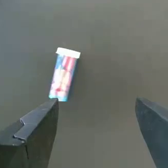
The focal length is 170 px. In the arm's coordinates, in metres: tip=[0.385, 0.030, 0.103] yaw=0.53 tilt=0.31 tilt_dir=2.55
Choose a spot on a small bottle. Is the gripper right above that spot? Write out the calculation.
Small bottle: pixel (63, 75)
Spot straight below the gripper: (105, 85)
Offset right in the image ≈ -0.051 m
Offset up in the image ≈ 0.015 m
Image right, in the arm's axes = (cos(yaw), sin(yaw)) = (cos(0.53), sin(0.53)) = (0.863, 0.506)
Image up, in the arm's axes = (-sin(yaw), cos(yaw)) = (-0.506, 0.863)
Move = offset right × image right + offset up × image up = -0.051 × (0.863, 0.506) + 0.015 × (-0.506, 0.863) = (-0.052, -0.013) m
New position = tip + move = (0.385, 0.030) + (-0.052, -0.013) = (0.333, 0.017) m
Length of the move = √((-0.052)² + (-0.013)²) = 0.054 m
Lined up (within 0.02 m)? 0.054 ≥ 0.02, so no
